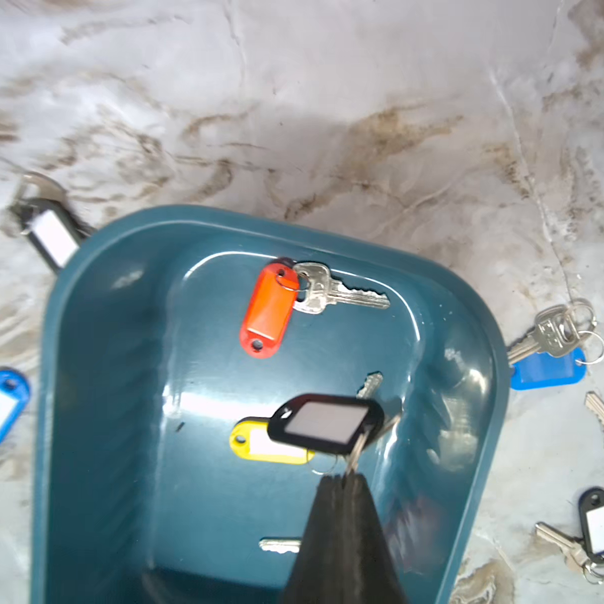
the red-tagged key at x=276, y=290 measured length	49 millimetres
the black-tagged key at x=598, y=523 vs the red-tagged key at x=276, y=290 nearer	The red-tagged key
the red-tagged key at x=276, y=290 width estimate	21 millimetres
